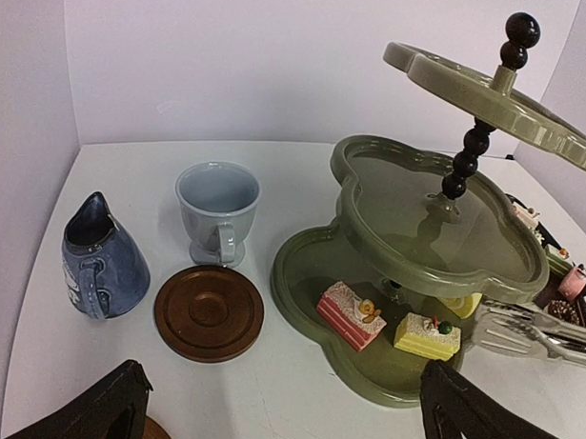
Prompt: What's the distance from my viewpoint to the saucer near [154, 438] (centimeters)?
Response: From where the picture was taken, the saucer near [154, 438] is about 20 cm away.

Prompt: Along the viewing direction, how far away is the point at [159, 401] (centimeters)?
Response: Along the camera's viewing axis, the point at [159, 401] is 23 cm out.

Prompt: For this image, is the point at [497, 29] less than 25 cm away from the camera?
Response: No

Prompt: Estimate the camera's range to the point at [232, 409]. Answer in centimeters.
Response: The z-distance from the camera to the point at [232, 409] is 24 cm.

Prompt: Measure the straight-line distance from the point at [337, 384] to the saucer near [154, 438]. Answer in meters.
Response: As the crow flies, the point at [337, 384] to the saucer near [154, 438] is 0.17 m.

